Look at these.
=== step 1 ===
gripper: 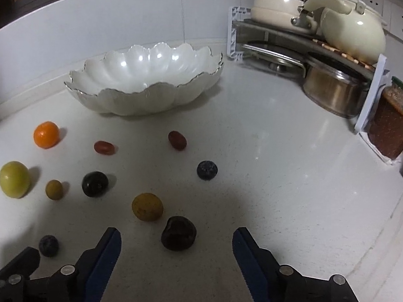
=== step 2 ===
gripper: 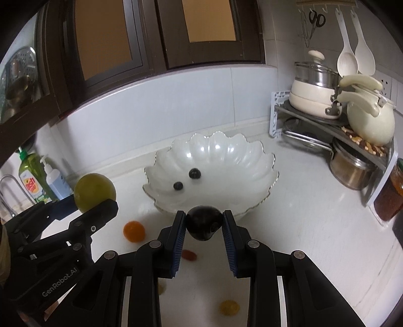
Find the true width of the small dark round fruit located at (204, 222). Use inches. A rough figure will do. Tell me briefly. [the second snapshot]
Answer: My estimate is 1 inch.
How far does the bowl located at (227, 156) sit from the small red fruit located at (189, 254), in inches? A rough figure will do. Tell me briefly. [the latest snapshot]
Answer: Roughly 11 inches.
